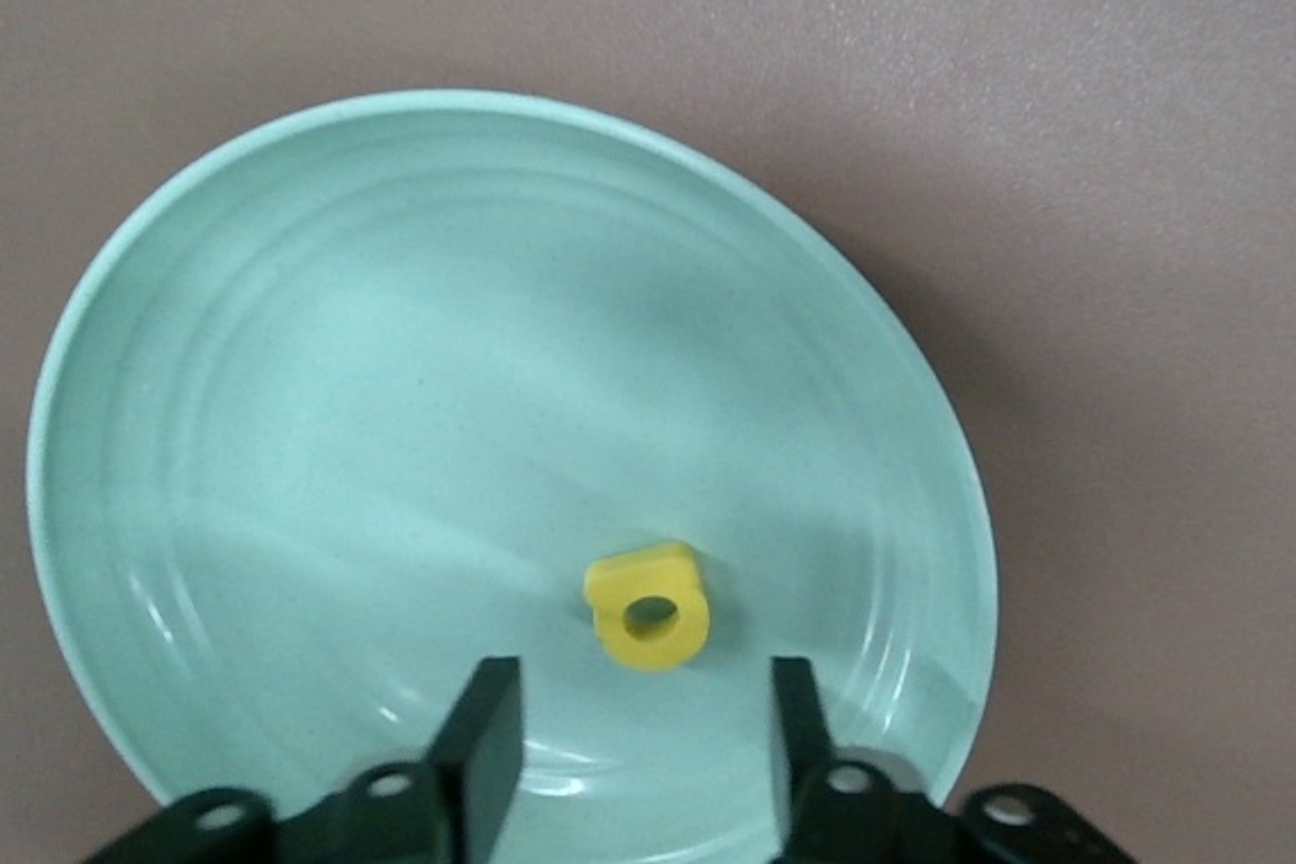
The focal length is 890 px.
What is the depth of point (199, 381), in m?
0.19
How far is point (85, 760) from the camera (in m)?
0.23
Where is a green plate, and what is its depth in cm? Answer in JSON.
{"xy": [306, 406], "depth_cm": 18.9}
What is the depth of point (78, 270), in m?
0.20
